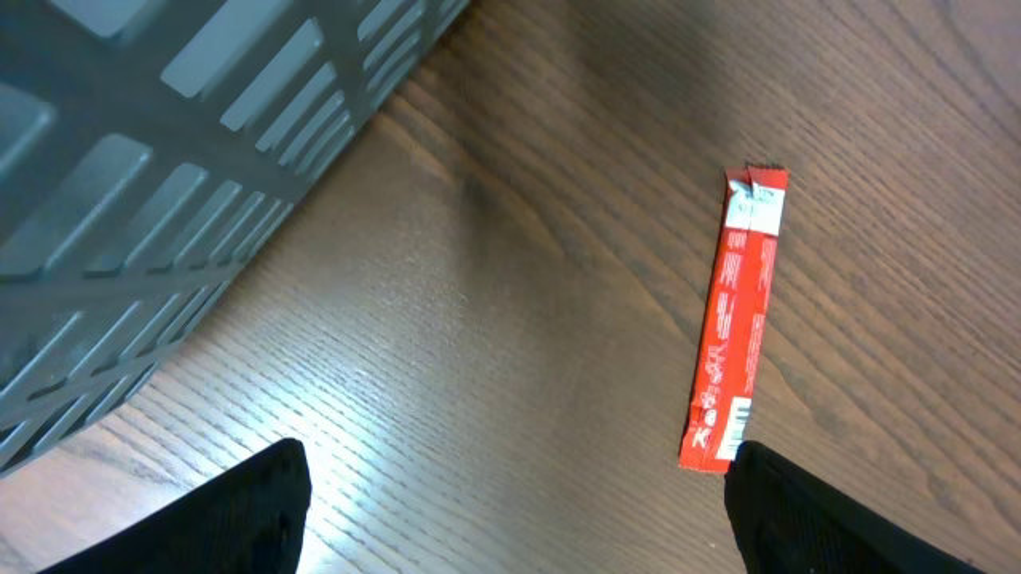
Question: Give your best guess for how wide the red stick packet at (756, 184) is. [centimetres] Round it.
Answer: 3 centimeters

Question: Could you tell me how long the red stick packet at (756, 184) is in the real world?
a: 16 centimeters b: 9 centimeters
Answer: a: 16 centimeters

